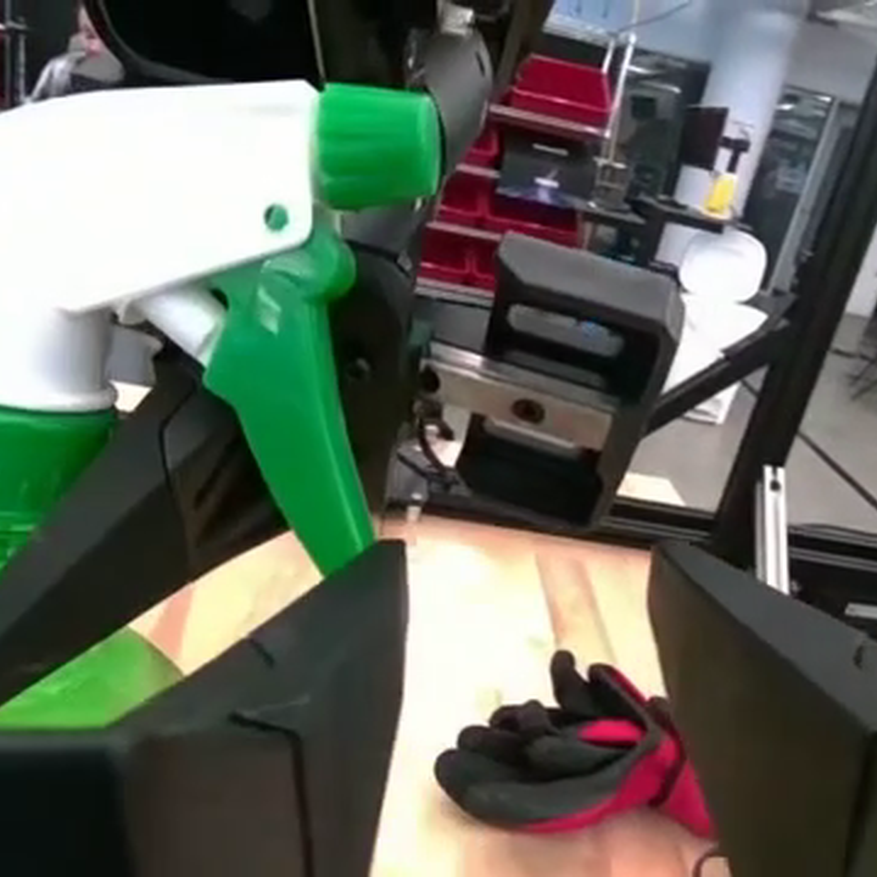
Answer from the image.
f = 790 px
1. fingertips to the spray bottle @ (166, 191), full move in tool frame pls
4.9 centimetres to the left; 5.2 centimetres up; 1.1 centimetres forward.
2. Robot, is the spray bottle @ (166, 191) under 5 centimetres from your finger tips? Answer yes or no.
No.
